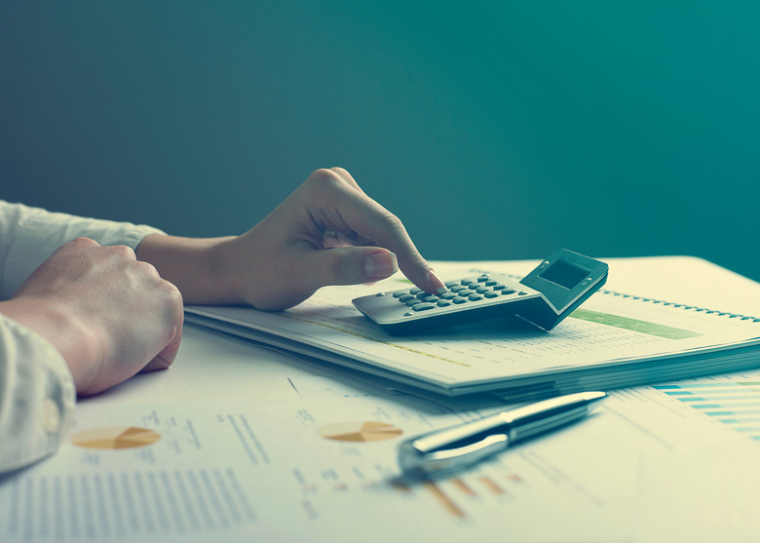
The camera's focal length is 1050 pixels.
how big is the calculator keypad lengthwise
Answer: 2.7 inches
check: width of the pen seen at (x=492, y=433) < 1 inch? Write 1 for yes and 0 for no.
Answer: 1
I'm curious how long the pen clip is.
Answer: 1.6 inches
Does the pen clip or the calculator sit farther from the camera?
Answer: The calculator
